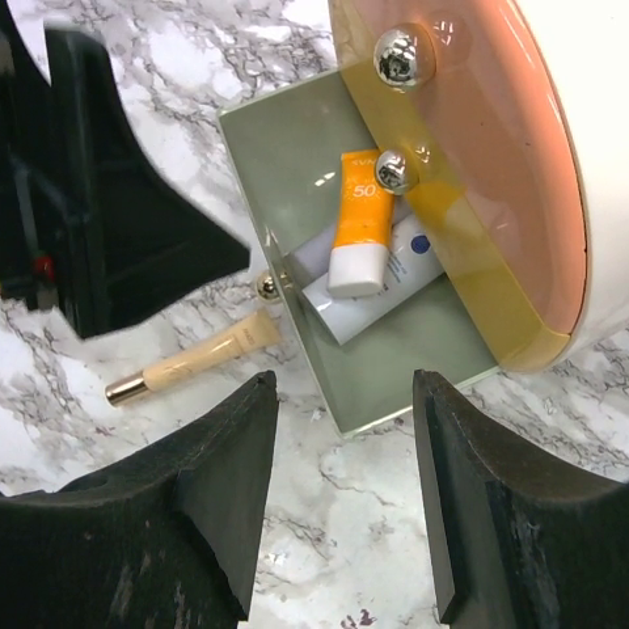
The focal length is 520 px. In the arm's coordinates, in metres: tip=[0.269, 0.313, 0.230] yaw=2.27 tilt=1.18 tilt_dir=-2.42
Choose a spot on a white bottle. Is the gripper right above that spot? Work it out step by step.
White bottle: at (413, 267)
Going straight down, the gripper lands at: (378, 443)
Gap right in the image ~ 0.027 m
Gap up in the image ~ 0.100 m
Image right, in the arm's axes = (cos(yaw), sin(yaw)) = (cos(2.27), sin(2.27)) = (-0.644, 0.765)
Image up, in the arm's axes = (-sin(yaw), cos(yaw)) = (-0.765, -0.644)
Move = gap right * image right + gap up * image up = 0.027 * (-0.644, 0.765) + 0.100 * (-0.765, -0.644) = (-0.094, -0.044) m
Target = tip + move = (0.269, 0.313) + (-0.094, -0.044) = (0.175, 0.269) m
Length of the move = sqrt((-0.094)**2 + (-0.044)**2) = 0.104 m
Lined up (within 0.02 m)? 0.104 >= 0.02, so no
